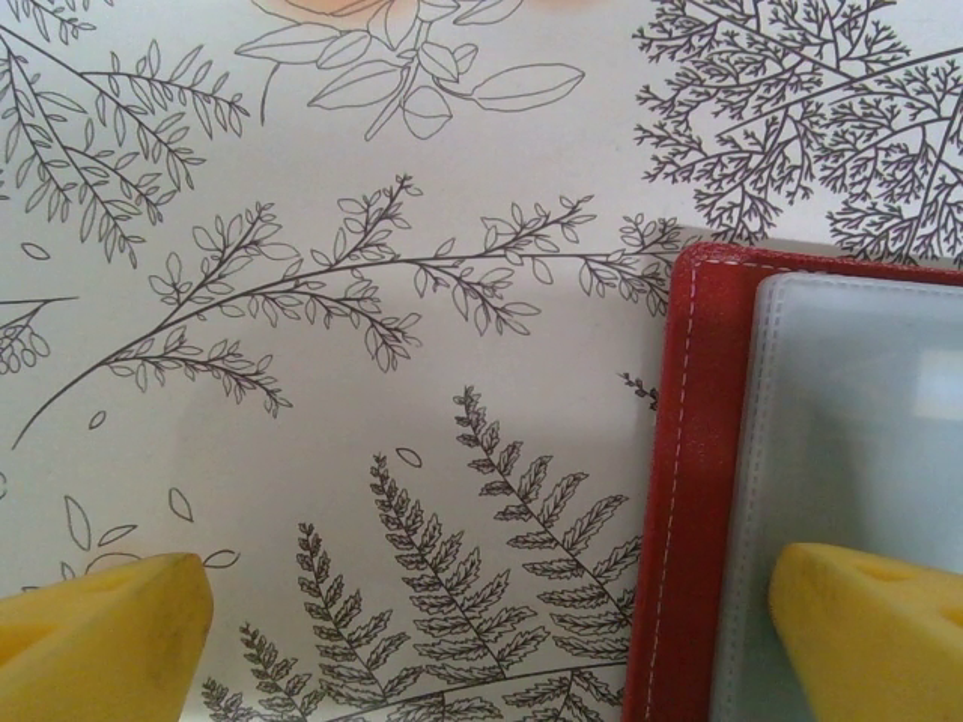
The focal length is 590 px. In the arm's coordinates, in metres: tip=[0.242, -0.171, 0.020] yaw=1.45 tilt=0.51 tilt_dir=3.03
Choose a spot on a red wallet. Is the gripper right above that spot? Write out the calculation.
Red wallet: pixel (858, 423)
Spot straight below the gripper: (497, 559)
Gap right in the picture ≈ 0.059 m
Gap up in the picture ≈ 0.024 m
Picture right, in the arm's axes = (cos(yaw), sin(yaw)) = (cos(1.45), sin(1.45)) = (0.121, 0.993)
Picture up, in the arm's axes = (-sin(yaw), cos(yaw)) = (-0.993, 0.121)
Move = gap right × picture right + gap up × picture up = 0.059 × (0.121, 0.993) + 0.024 × (-0.993, 0.121) = (-0.017, 0.061) m
Goal = tip + move = (0.242, -0.171) + (-0.017, 0.061) = (0.225, -0.110) m
Distance to move = √((-0.017)² + 0.061²) = 0.063 m
Lined up (within 0.02 m)? 0.063 ≥ 0.02, so no
